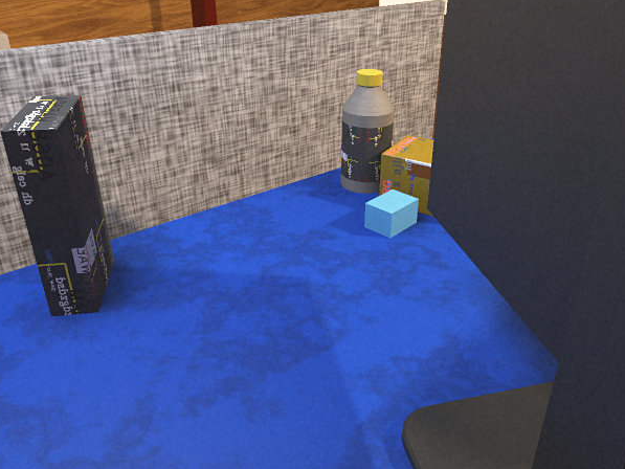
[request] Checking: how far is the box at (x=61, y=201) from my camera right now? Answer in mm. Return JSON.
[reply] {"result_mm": 468}
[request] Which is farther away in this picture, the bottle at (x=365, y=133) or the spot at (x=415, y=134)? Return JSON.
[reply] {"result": "spot at (x=415, y=134)"}
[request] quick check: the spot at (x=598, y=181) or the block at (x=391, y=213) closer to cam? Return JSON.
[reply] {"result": "spot at (x=598, y=181)"}
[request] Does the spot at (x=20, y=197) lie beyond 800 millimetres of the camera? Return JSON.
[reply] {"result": false}
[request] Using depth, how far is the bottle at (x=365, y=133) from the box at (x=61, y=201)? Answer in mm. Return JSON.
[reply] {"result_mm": 352}
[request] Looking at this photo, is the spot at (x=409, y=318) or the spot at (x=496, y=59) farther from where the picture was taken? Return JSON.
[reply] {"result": "spot at (x=409, y=318)"}
